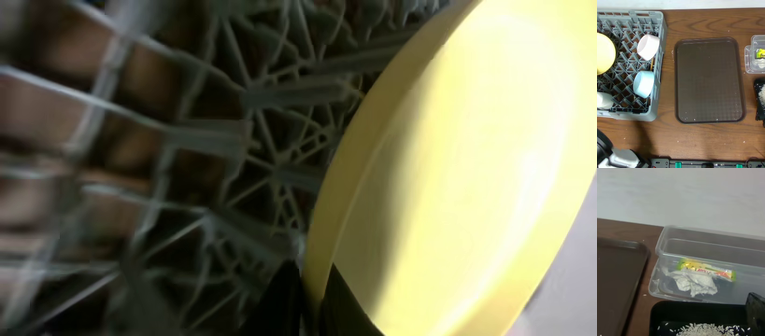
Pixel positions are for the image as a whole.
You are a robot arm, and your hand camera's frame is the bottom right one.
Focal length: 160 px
Can you tell how far the point at (760, 216) is from the camera?
(A) 57.1 centimeters
(B) 213.1 centimeters
(C) 110.4 centimeters
Answer: (A) 57.1 centimeters
From the camera's point of view, is the crumpled tissue at (692, 283) or the point at (714, 196) farther away?
(A) the point at (714, 196)
(B) the crumpled tissue at (692, 283)
Answer: (A) the point at (714, 196)
What's the z-distance of the snack wrapper at (705, 270) from the camera?
(A) 18.0 centimeters
(B) 35.4 centimeters
(C) 69.4 centimeters
Answer: (B) 35.4 centimeters
The point at (696, 263) vs the point at (709, 325): how much deeper into the scene is the first?
(A) 12.7 centimeters
(B) 7.7 centimeters
(C) 4.6 centimeters
Answer: (B) 7.7 centimeters
Estimate the distance from the camera to the point at (606, 197).
(A) 56.6 centimeters
(B) 106.4 centimeters
Answer: (A) 56.6 centimeters
How far is the point at (643, 207) from me, looking through this camera?
(A) 34.8 centimeters
(B) 57.9 centimeters
(C) 96.5 centimeters
Answer: (B) 57.9 centimeters
